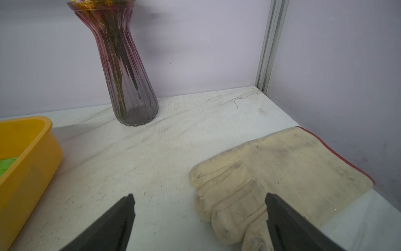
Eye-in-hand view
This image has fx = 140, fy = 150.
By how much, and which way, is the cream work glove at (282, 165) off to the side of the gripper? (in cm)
13.6 centimetres right, approximately.

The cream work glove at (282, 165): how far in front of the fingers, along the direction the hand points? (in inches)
Approx. 4.6 inches.

